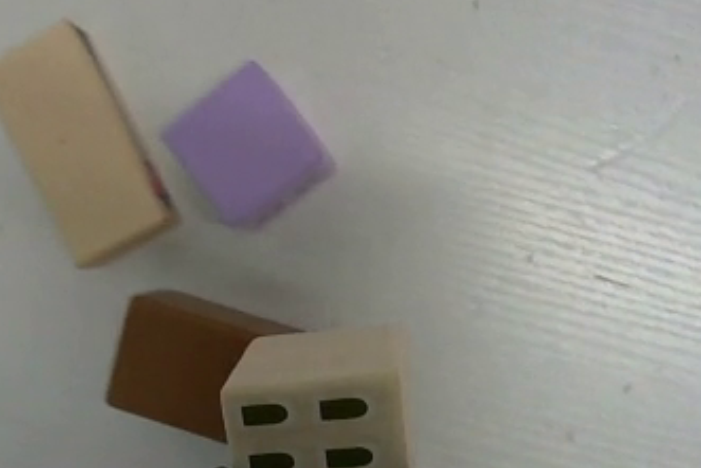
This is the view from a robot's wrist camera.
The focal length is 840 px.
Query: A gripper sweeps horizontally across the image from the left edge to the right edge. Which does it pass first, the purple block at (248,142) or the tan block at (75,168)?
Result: the tan block
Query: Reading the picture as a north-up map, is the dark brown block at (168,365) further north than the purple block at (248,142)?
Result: no
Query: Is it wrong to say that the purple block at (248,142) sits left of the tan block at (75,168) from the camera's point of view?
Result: yes
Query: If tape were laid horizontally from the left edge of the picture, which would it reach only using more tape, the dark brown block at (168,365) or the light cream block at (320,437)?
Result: the light cream block
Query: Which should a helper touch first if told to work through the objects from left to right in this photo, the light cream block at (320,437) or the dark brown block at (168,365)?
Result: the dark brown block
